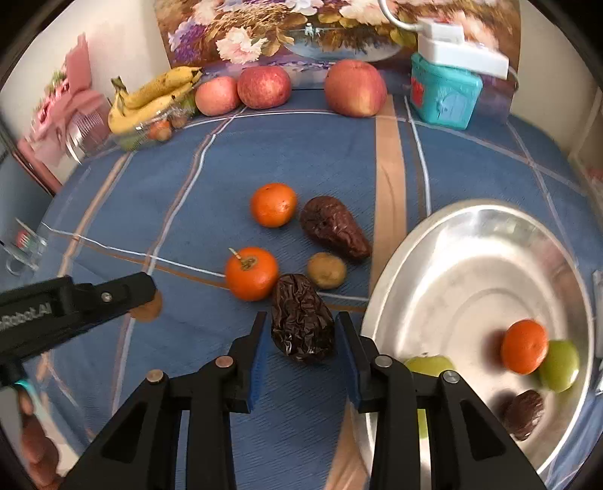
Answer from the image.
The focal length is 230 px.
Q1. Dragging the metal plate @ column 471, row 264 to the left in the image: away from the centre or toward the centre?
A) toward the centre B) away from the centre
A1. A)

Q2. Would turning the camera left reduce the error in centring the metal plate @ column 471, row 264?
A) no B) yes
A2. A)

